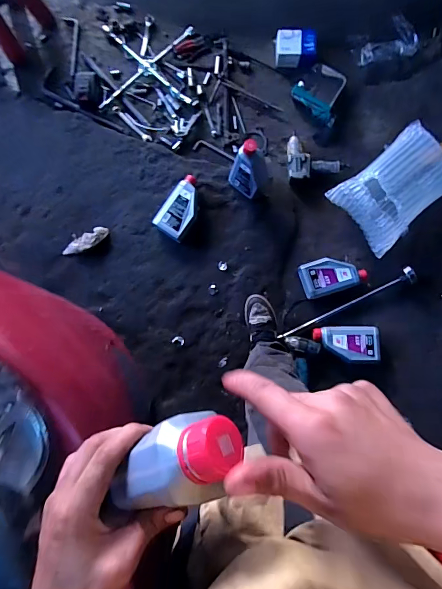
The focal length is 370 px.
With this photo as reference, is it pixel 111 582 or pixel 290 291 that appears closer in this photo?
pixel 111 582

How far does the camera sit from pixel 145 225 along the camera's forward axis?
4.996ft

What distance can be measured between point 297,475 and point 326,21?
174.8 cm

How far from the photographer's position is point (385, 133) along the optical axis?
1540 millimetres

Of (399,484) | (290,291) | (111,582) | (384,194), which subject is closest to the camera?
(399,484)

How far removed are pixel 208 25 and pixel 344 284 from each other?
3.746 ft

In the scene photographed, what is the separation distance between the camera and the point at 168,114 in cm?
147.7

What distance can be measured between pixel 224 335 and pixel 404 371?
2.672 ft

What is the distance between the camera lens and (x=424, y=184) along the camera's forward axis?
4.153 feet

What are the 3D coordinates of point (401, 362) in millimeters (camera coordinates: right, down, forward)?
(773, 294, 1578)

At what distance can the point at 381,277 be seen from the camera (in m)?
1.379

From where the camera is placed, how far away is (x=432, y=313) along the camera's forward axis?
4.876ft

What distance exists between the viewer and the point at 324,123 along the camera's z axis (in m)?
1.395

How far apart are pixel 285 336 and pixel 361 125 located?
95.7cm

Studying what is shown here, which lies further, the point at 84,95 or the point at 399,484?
the point at 84,95

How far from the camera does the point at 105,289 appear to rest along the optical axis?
145.8 cm

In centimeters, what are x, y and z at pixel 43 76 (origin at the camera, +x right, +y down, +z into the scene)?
(-72.2, -88.7, 149.4)

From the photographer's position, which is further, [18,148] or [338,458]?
[18,148]

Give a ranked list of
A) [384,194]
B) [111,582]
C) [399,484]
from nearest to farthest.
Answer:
1. [399,484]
2. [111,582]
3. [384,194]

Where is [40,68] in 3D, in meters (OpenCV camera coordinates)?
(-0.736, -0.919, 1.498)

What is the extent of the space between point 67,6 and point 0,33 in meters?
0.282

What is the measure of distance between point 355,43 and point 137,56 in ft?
2.857

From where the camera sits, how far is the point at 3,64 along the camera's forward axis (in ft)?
4.849
